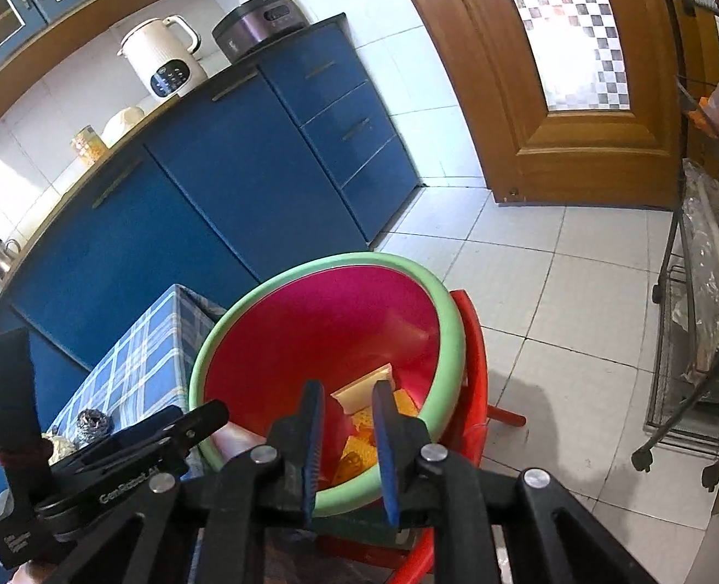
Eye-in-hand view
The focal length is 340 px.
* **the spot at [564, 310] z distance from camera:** 28.5 inches.
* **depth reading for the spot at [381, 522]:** 14.1 inches.
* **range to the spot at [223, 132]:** 28.5 inches.
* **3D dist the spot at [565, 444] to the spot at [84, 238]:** 42.8 inches.
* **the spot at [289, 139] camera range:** 34.1 inches.
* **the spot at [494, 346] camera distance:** 29.8 inches.
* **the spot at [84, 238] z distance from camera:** 21.0 inches.
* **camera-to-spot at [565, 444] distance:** 20.9 inches.
